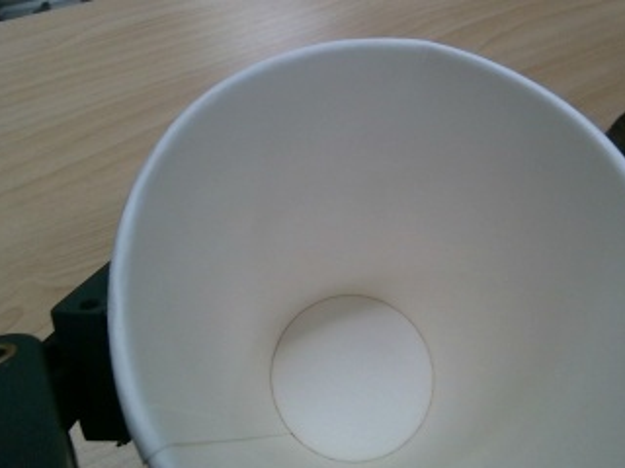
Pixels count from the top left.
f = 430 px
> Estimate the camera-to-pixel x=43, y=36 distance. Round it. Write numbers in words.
Twenty-six centimetres.
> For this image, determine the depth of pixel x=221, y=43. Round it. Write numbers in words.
Twenty-five centimetres.
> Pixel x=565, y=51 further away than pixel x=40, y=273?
Yes.
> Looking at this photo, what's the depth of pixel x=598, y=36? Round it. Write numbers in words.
Twenty-five centimetres.
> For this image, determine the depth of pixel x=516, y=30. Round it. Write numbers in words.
Twenty-six centimetres.
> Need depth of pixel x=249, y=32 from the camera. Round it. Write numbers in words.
Twenty-six centimetres.
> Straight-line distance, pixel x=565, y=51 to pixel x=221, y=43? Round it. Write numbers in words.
Twenty-one centimetres.
